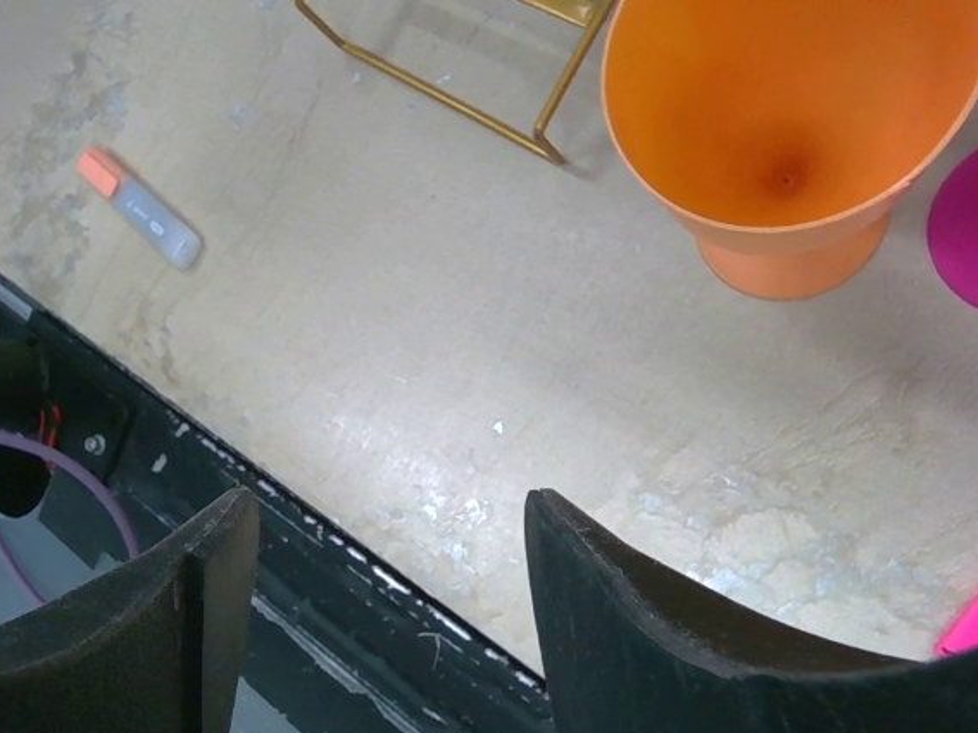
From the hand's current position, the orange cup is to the right.
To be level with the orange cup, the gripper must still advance 6.1 inches.
